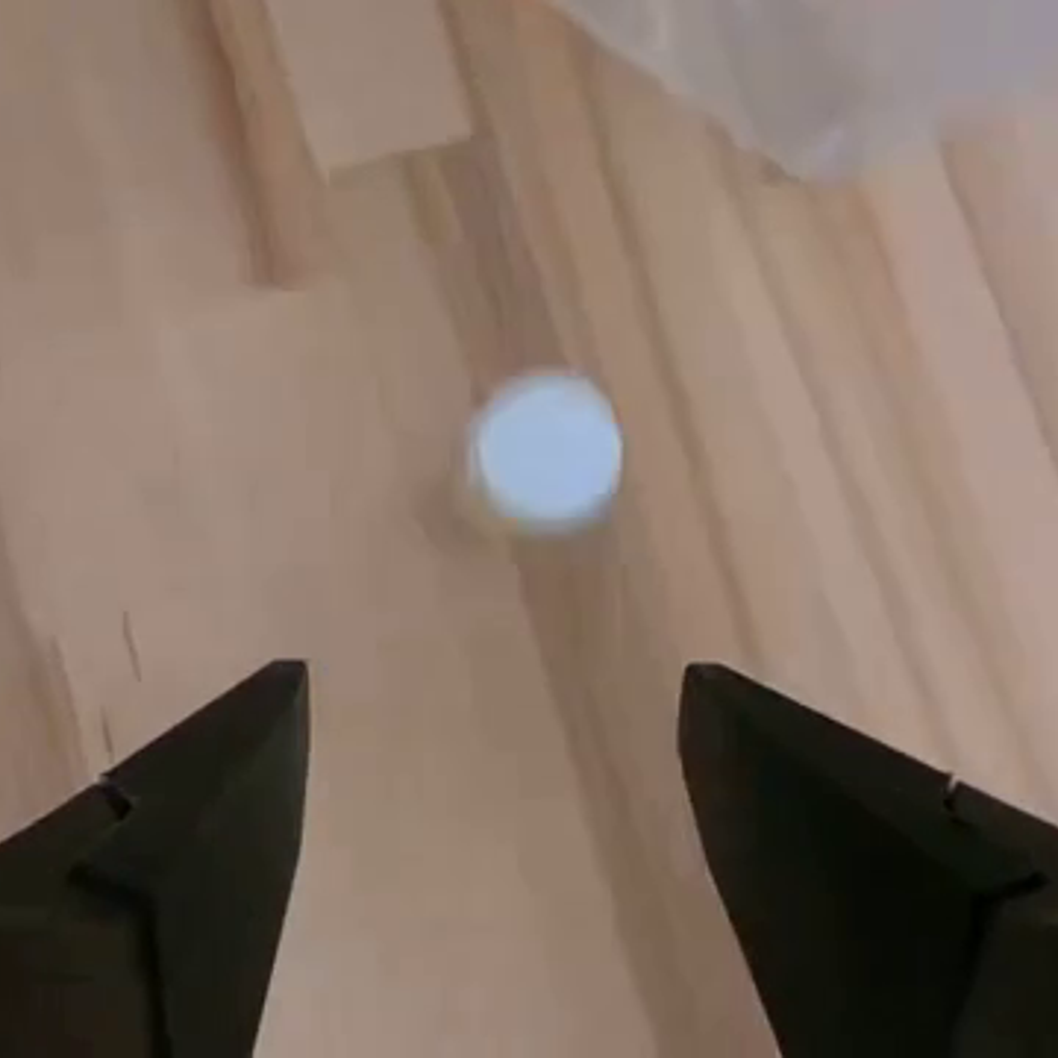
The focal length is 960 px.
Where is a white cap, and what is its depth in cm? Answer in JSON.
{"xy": [542, 451], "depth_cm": 17.1}
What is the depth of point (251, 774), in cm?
7.8
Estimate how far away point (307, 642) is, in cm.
22.3
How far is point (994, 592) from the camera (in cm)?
23.9
